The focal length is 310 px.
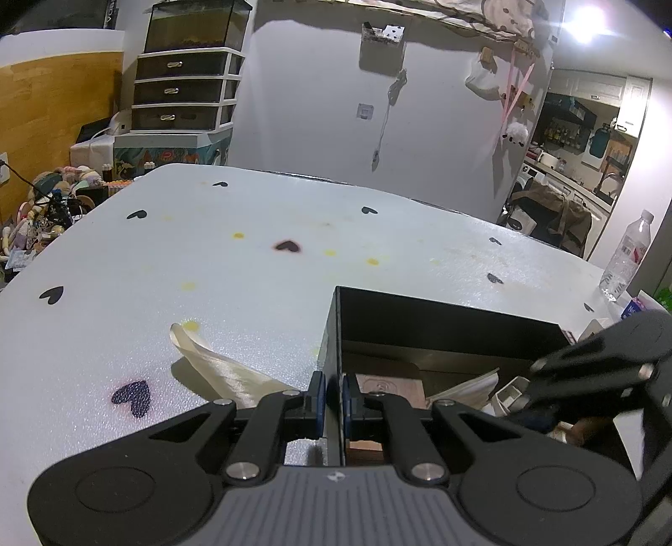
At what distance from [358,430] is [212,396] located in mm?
133

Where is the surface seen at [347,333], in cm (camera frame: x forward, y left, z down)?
(21.6, -0.9, 1.9)

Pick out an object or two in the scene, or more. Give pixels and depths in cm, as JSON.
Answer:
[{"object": "black box", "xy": [440, 316], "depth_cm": 20.9}, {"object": "white table", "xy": [251, 269], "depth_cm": 30.7}]

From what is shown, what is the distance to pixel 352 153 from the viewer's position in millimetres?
1067

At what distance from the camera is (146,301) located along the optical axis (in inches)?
9.43

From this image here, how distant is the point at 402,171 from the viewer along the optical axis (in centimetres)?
109.9

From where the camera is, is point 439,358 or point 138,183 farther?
point 138,183

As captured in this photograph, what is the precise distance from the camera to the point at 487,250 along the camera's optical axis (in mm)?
493

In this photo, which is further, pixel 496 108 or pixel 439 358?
pixel 496 108

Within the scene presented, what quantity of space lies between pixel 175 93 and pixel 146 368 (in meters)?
0.956

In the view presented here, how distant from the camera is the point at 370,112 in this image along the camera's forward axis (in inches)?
38.19

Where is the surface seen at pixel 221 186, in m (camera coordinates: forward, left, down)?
(0.468, 0.189, -0.198)

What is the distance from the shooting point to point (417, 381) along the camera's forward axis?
0.704 ft

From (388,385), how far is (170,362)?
155mm

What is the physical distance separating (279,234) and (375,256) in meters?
0.121

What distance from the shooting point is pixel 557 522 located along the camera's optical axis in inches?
1.39

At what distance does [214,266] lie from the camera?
30.0cm

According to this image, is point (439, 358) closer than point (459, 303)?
Yes
